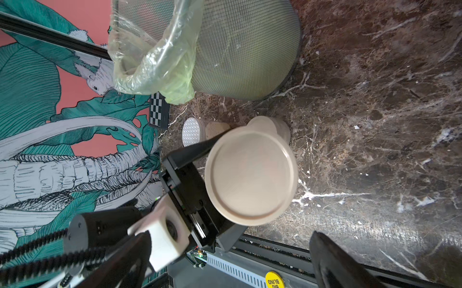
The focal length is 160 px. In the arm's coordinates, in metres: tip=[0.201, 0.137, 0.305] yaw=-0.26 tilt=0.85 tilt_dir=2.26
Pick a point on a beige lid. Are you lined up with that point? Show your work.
Beige lid: at (251, 166)
Going straight down, the gripper lands at: (334, 176)
Gap right in the image ~ -0.018 m
Gap up in the image ~ 0.035 m
Image right, in the arm's axes = (cos(yaw), sin(yaw)) = (cos(-0.26), sin(-0.26)) = (0.966, -0.257)
Image up, in the arm's axes = (-sin(yaw), cos(yaw)) = (0.257, 0.966)
Move = gap right * image right + gap up * image up = -0.018 * (0.966, -0.257) + 0.035 * (0.257, 0.966) = (-0.008, 0.038) m
Target = tip + move = (0.201, 0.137) + (-0.008, 0.038) = (0.193, 0.175) m
Distance to move = sqrt((-0.008)**2 + 0.038**2) = 0.039 m
Lined up (within 0.02 m)? 0.039 >= 0.02, so no
